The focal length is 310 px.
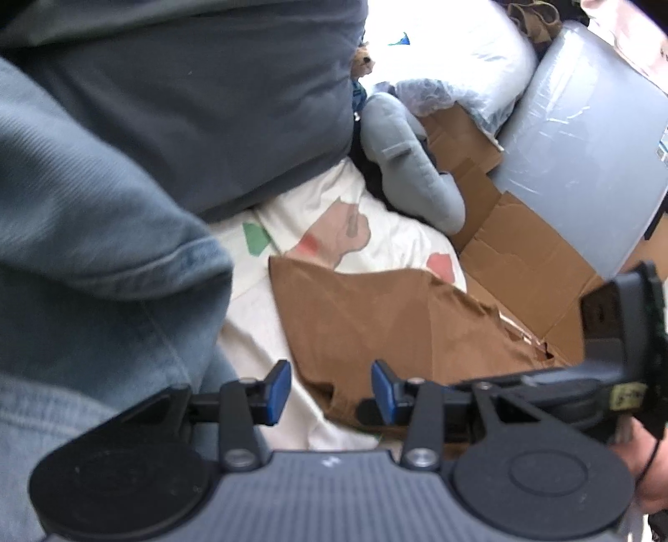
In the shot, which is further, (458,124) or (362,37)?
(458,124)

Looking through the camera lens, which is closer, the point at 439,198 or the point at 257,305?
the point at 257,305

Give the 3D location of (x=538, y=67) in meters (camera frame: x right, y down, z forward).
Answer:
(0.510, -0.549, 0.473)

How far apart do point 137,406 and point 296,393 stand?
0.138m

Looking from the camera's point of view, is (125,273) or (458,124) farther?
(458,124)

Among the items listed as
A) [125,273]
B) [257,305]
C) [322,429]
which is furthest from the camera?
[257,305]

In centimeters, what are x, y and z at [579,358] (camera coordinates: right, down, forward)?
(62.3, 16.9, 57.4)

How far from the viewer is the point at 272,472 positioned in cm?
5.4

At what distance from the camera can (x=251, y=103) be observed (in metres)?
0.269

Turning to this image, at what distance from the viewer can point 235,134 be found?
27.8 centimetres

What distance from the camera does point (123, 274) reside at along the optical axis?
0.259 feet

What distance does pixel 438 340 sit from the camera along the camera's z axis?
345mm

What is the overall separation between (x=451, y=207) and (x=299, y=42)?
13.95 inches

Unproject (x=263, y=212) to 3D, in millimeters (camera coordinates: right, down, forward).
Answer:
(-88, -102, 387)

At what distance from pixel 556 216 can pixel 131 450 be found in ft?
2.621

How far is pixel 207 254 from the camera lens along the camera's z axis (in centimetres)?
12.8

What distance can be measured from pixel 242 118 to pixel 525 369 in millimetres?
525

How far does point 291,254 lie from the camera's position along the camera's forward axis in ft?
1.160

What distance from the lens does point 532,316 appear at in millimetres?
637

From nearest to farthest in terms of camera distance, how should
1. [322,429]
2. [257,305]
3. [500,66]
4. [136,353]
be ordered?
[136,353]
[322,429]
[257,305]
[500,66]

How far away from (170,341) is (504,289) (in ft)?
2.412

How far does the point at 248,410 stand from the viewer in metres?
0.081

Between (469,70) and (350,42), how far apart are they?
31.4 cm
